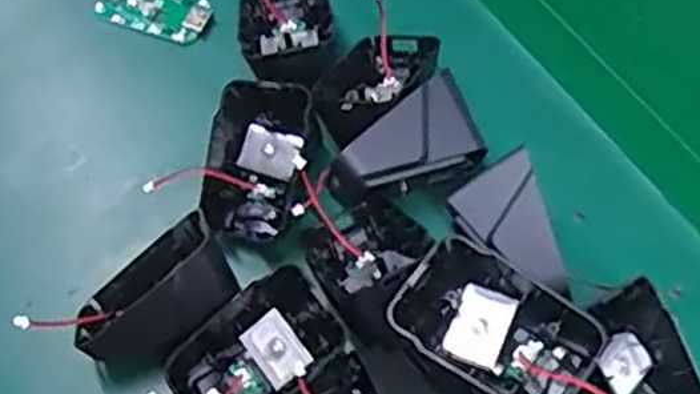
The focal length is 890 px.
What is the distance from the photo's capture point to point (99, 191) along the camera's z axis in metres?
0.415

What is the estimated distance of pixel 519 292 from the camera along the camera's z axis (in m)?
0.332

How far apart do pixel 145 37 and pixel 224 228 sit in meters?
0.125

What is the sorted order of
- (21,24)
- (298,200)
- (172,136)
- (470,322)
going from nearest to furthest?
(470,322) → (298,200) → (172,136) → (21,24)

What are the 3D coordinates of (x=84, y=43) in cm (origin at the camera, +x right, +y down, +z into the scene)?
(-14.2, -8.2, 47.1)

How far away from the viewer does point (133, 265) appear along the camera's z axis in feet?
1.262

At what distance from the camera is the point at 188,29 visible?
0.462m

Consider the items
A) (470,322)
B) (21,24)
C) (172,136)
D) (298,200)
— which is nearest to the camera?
(470,322)

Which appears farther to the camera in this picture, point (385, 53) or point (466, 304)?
point (385, 53)

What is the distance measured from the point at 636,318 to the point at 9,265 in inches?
10.50

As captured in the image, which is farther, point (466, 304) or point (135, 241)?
point (135, 241)

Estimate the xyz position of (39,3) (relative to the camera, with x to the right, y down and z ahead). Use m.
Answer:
(-0.170, -0.106, 0.483)

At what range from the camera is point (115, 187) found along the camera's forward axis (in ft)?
1.365

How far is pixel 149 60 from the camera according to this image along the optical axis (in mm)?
451

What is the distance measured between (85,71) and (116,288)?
13.2 cm

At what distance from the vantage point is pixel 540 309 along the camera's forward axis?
1.088 ft

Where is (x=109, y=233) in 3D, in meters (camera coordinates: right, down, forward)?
(-0.110, 0.017, 0.403)

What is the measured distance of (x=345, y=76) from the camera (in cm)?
42.0

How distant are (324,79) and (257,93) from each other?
0.109 ft

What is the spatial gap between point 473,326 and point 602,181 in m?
0.114

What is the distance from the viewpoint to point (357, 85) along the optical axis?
0.420 metres

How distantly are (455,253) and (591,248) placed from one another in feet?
0.310

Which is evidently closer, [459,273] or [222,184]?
[459,273]
